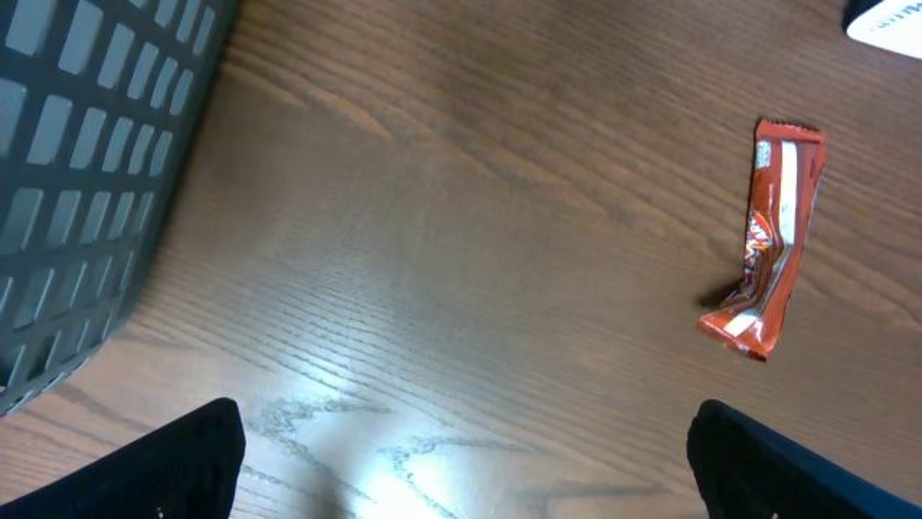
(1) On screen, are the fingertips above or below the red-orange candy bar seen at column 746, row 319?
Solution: Below.
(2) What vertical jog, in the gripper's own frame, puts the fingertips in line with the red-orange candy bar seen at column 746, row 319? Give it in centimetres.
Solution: Down by 10.3 centimetres.
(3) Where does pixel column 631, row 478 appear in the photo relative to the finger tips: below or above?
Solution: Below.
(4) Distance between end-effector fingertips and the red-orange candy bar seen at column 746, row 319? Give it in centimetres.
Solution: 29.5 centimetres.
